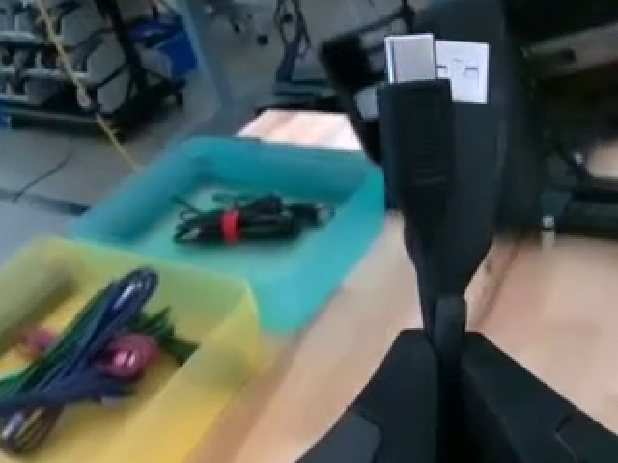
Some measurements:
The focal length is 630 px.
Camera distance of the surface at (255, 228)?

24.5 inches

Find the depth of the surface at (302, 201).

25.9 inches

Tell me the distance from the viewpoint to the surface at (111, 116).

123.2 inches

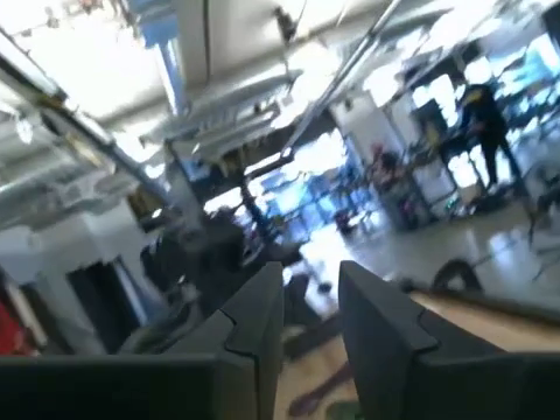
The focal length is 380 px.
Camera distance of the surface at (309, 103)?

200.9 inches

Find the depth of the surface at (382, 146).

198.7 inches

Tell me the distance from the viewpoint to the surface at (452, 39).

176.4 inches

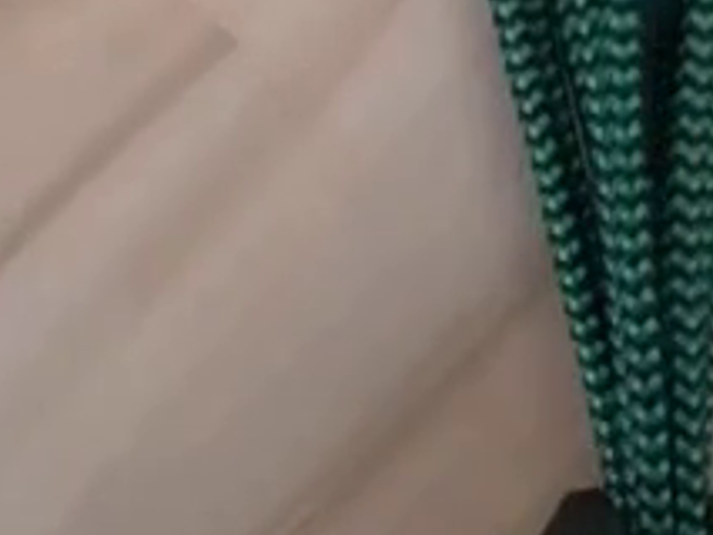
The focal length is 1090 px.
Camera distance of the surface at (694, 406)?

3.9 inches

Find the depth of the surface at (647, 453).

3.9 inches

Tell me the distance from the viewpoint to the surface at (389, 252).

4.4 inches

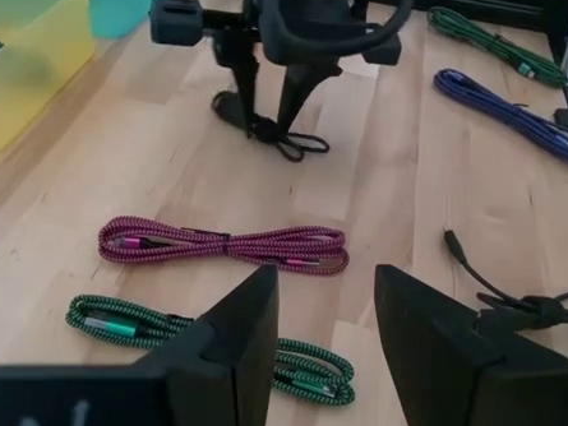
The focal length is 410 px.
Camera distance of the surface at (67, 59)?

15.0 inches

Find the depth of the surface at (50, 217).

11.7 inches

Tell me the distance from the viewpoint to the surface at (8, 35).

16.6 inches

